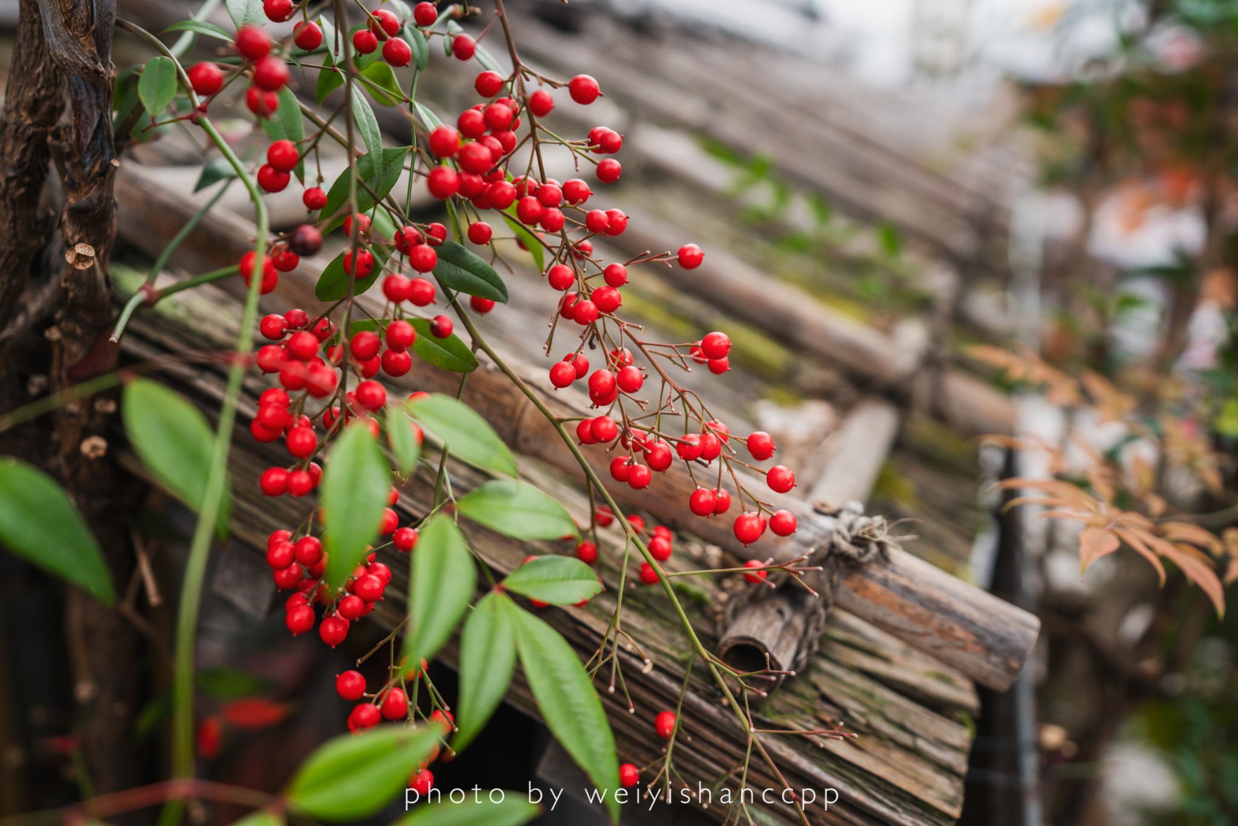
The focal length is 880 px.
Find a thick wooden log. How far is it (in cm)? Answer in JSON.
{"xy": [519, 424], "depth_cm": 60.6}
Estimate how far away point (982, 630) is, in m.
0.547
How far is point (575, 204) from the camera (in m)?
0.477
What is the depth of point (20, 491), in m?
0.299
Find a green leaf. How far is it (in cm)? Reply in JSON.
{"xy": [352, 499], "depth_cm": 30.3}
